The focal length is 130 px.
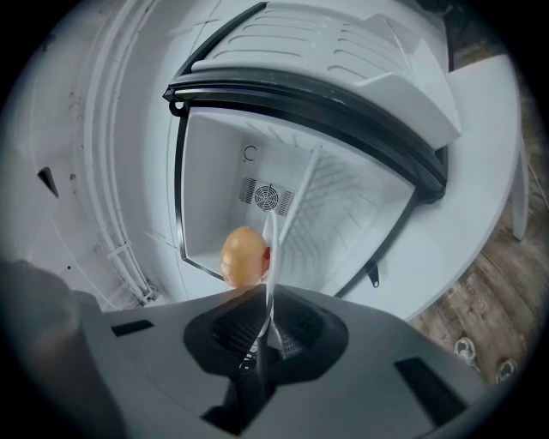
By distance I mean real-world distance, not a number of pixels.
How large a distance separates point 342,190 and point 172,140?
1.350 m

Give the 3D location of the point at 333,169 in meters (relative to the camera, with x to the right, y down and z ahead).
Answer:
(0.187, -0.155, 0.350)

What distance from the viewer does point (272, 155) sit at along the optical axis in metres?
0.373

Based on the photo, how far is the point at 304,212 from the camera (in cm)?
42.9

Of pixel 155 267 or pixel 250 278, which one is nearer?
pixel 250 278

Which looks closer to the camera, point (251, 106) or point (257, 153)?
point (251, 106)

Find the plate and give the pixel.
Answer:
[270,249]

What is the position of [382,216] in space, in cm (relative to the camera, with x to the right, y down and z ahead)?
(22.5, -1.0, 21.5)

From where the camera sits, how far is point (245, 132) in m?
0.303

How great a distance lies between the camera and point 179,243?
31.9 cm

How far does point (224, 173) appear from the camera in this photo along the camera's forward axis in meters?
0.363

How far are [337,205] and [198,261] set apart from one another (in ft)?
1.524

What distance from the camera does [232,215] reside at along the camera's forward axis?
492 mm

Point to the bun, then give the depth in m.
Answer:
(243, 255), 0.154 m

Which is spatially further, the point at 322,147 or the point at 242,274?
the point at 322,147

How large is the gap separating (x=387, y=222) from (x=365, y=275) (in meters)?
0.139

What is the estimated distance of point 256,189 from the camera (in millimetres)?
429

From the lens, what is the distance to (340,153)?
18.6 cm

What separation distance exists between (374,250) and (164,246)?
2.185m
